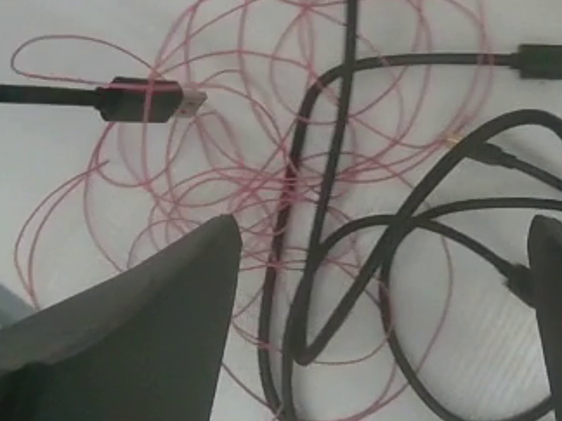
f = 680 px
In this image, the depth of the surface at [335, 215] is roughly 37.7cm.
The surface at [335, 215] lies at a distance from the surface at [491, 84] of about 11.5cm.
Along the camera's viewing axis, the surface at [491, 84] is 36.5cm out.
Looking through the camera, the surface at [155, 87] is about 39.0cm away.
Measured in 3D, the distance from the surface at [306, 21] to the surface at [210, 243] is 28.6cm.
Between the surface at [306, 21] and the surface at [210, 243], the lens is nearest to the surface at [210, 243].
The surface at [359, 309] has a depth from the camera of 37.1cm.
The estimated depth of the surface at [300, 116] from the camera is 38.4cm.
